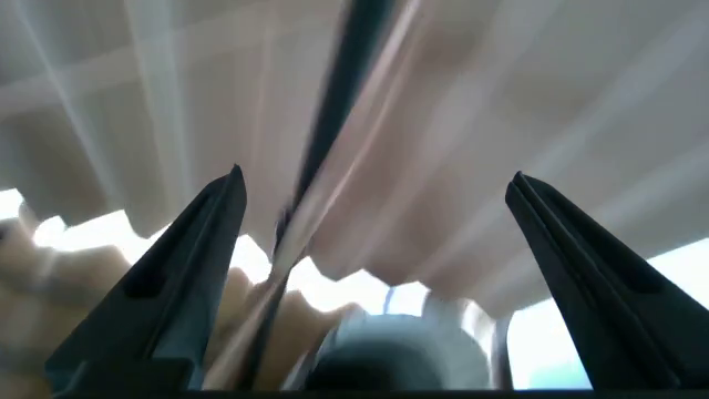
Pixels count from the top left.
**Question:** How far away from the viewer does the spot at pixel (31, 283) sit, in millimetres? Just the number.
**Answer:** 887

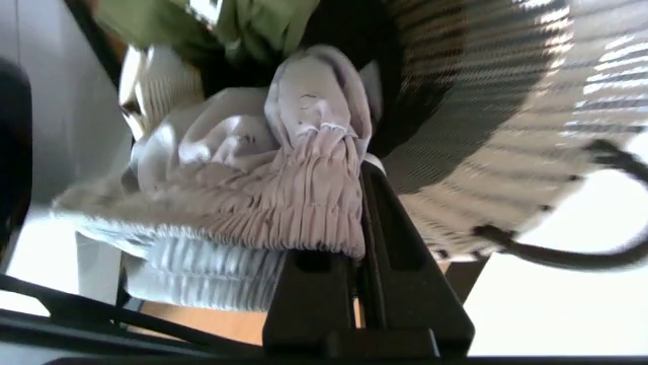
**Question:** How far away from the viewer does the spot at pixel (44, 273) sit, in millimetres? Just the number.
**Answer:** 391

